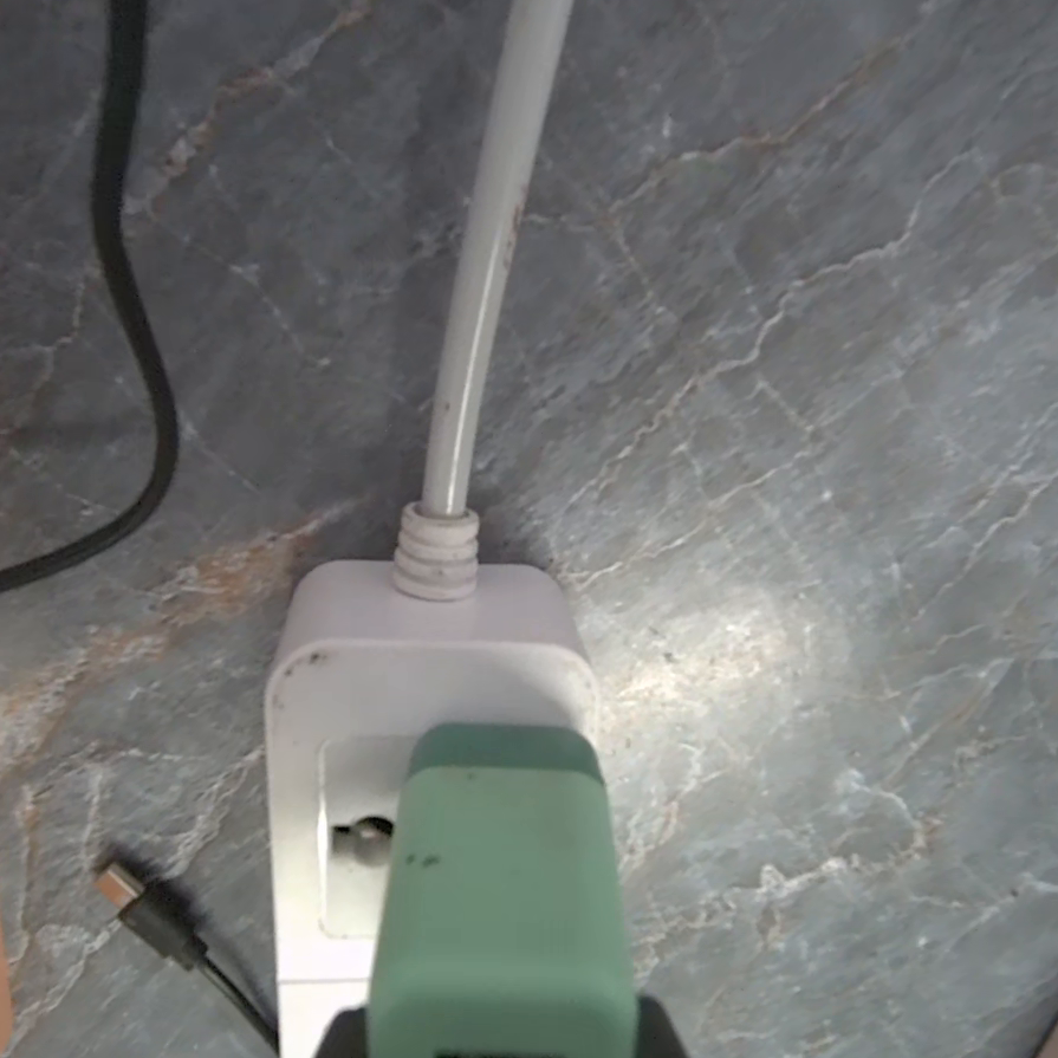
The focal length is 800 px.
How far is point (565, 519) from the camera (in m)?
0.137
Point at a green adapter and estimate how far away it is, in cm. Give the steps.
Position in the image: (499, 980)
Opposite edges: (370, 992), (638, 1009)
Size in the image = √((638 - 370)² + (1009 - 992)²) = 269 px
Real size ≈ 2.3 cm
Depth = focal length · real size / size in the image = 800 · 2.3 / 269 = 6.8 cm
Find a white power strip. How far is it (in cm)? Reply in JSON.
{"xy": [388, 664], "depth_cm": 11.0}
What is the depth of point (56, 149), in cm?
11.3
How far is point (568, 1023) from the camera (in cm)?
6.9
